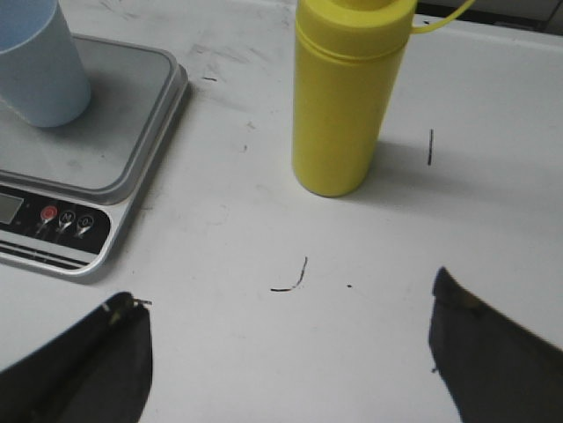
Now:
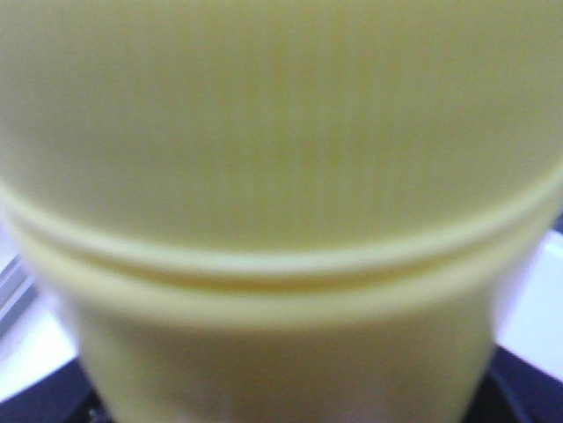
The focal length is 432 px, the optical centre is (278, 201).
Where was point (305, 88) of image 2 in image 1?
out of view
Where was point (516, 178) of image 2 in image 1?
out of view
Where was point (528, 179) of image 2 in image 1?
out of view
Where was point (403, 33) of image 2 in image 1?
out of view
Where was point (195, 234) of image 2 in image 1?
out of view
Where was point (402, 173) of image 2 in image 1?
out of view
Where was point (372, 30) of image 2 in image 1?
out of view
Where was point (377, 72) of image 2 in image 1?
out of view
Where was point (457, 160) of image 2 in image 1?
out of view
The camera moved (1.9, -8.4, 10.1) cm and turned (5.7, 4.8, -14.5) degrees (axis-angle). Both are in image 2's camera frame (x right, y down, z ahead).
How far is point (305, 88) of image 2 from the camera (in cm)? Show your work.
Same point in image 1: out of view, so can't triangulate
Estimated depth ≈ 9.1 cm
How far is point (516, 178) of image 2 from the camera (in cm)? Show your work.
Same point in image 1: out of view, so can't triangulate
Estimated depth ≈ 13.4 cm
